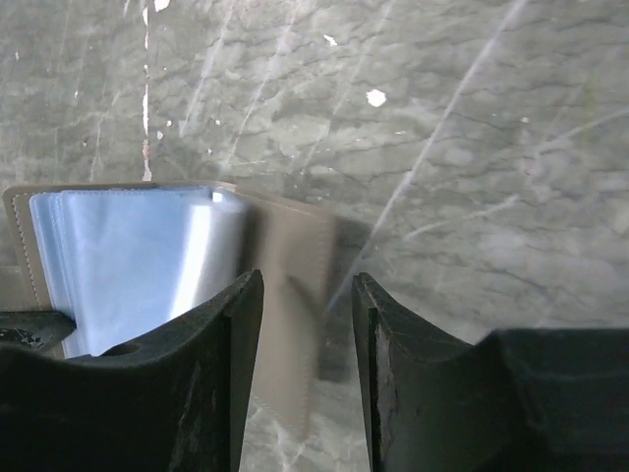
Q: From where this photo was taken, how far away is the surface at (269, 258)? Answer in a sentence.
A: From where the picture was taken, the surface at (269, 258) is about 17.9 centimetres away.
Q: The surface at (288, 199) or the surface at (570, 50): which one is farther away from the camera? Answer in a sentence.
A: Of the surface at (288, 199) and the surface at (570, 50), the one sitting further away is the surface at (288, 199).
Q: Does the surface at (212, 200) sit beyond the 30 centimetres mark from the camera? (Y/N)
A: N
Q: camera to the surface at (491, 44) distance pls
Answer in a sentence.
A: The image puts the surface at (491, 44) at a depth of 13.6 centimetres.
